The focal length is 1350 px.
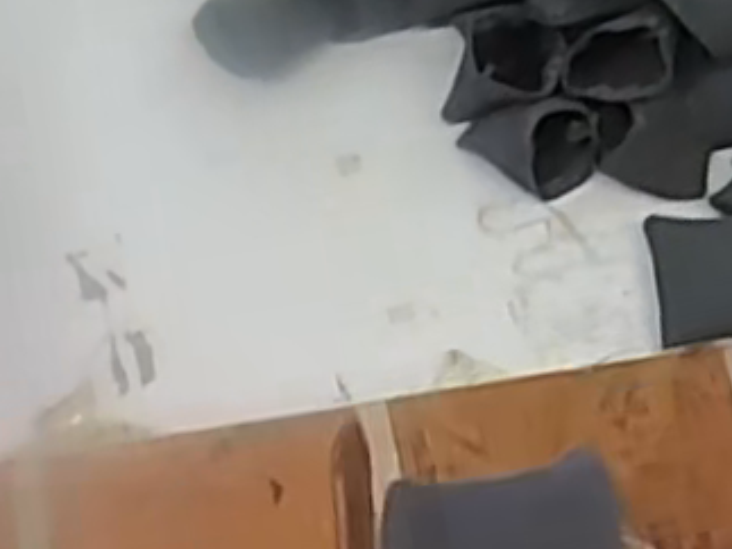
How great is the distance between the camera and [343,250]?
435 mm

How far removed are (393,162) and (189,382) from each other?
100 mm

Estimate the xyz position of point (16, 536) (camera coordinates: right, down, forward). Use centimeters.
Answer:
(-9.8, 7.4, 37.8)

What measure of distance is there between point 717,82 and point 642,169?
0.04 m

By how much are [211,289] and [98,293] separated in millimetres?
36

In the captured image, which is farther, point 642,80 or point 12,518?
point 642,80

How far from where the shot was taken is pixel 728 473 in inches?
15.44

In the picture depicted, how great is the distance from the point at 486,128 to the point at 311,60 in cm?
6.4

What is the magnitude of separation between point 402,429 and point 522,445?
1.35 inches

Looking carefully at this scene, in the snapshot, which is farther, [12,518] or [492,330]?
[492,330]

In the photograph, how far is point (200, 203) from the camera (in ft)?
1.46

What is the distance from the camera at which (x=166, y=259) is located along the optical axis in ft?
1.43

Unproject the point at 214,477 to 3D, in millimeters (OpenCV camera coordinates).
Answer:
(-43, 58, 386)

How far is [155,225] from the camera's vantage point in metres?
0.44

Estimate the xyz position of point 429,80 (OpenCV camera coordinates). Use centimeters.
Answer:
(2.1, -6.5, 45.4)

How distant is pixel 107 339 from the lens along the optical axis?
42.0cm

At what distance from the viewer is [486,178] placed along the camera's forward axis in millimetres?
443

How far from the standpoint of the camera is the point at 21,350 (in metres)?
0.42

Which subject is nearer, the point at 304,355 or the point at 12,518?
the point at 12,518

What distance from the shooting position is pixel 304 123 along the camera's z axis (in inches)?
17.83

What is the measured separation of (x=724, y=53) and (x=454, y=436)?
0.14 meters
